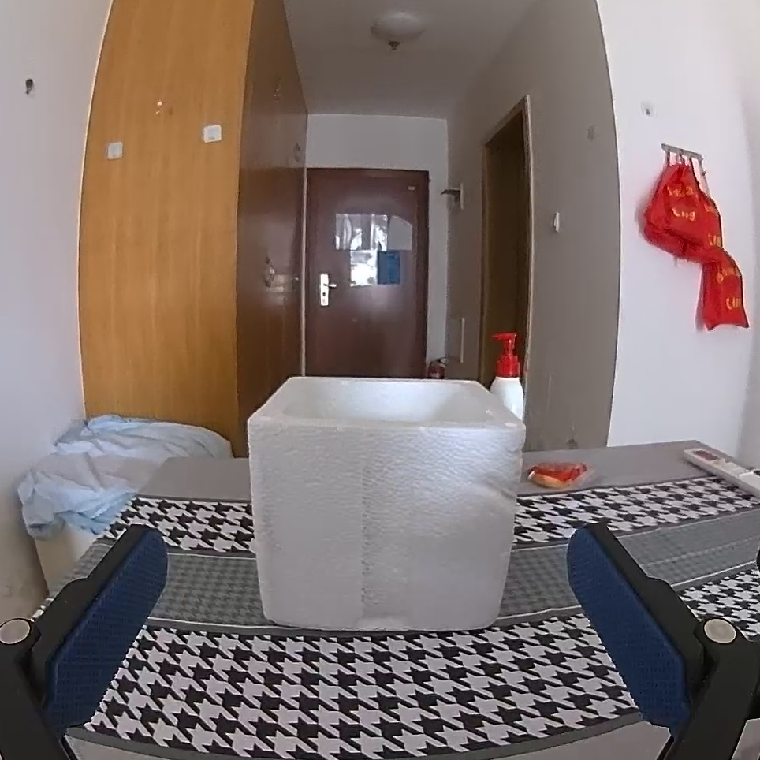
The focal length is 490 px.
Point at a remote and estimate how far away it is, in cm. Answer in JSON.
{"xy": [709, 461], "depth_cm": 60.8}
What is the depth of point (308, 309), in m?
4.001
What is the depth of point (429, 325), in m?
4.079
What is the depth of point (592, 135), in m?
1.500
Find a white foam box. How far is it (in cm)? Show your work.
Position in the image: (385, 489)
Endpoints: (253, 503), (516, 505)
Size in pixels = sqrt((516 - 253)^2 + (505 - 503)^2) = 263 px
Real size ≈ 17.4 cm
Distance = focal length * real size / size in pixels = 490 * 17.4 / 263 = 32.4 cm
